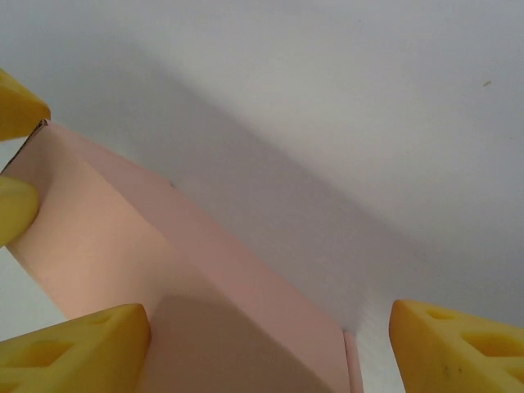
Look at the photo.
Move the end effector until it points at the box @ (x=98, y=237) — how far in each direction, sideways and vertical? 58 millimetres to the left, then 11 millimetres up.
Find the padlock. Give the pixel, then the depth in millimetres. Padlock not found.
